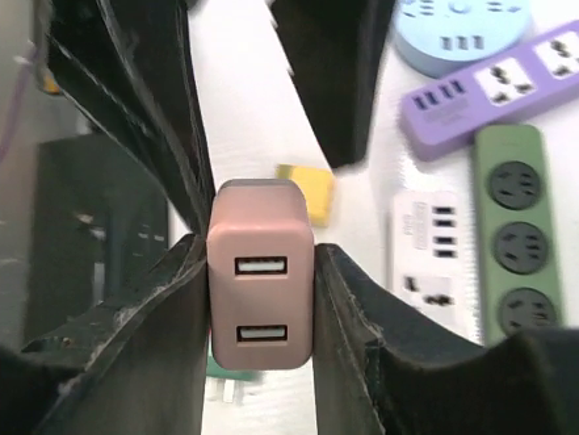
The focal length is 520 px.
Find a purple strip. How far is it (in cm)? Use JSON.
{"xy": [511, 84], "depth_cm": 38.5}
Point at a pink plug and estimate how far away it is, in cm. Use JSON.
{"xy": [261, 295], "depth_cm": 12.4}
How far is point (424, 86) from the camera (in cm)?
40.0
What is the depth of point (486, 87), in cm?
38.8
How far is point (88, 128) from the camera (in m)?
0.489
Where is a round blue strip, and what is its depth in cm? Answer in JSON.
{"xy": [458, 5], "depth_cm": 42.0}
